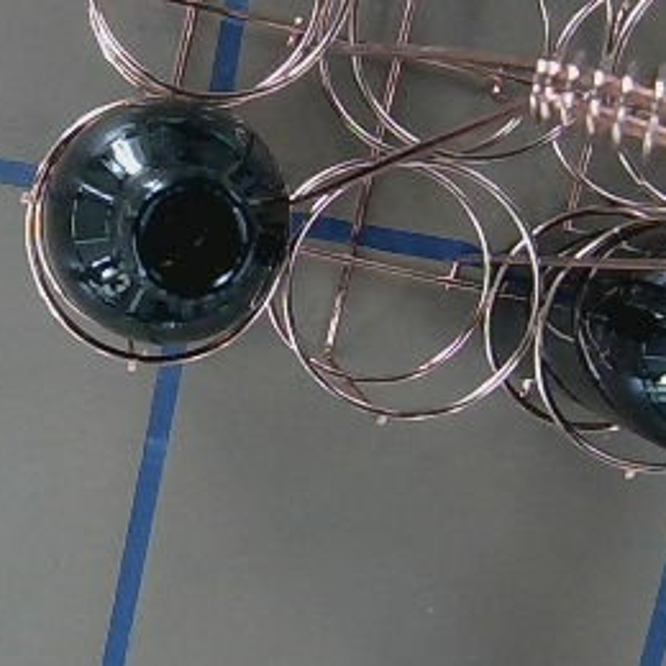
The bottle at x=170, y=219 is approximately 7.0 centimeters in width.
